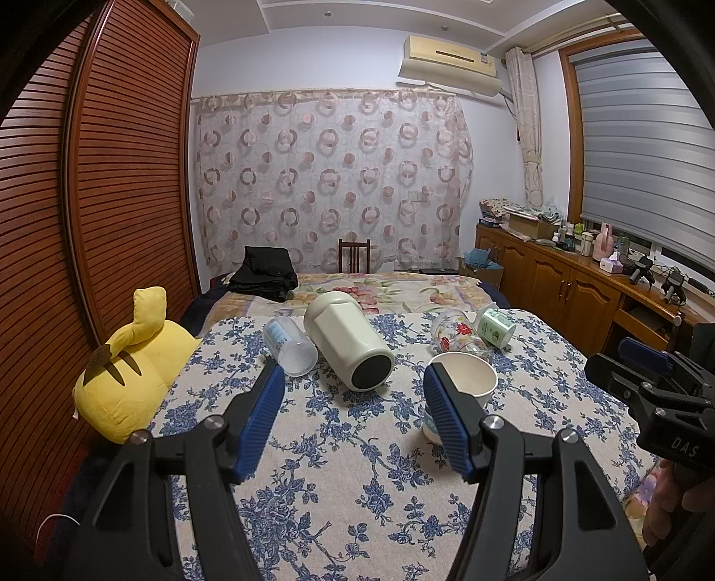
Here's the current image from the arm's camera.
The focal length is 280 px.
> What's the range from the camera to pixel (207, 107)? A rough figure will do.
Somewhere near 5 feet.
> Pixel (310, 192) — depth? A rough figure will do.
Maybe 7 feet.
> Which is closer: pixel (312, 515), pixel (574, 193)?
The nearer one is pixel (312, 515).
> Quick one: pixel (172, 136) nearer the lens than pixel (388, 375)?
no
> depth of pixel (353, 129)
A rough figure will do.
6 feet.
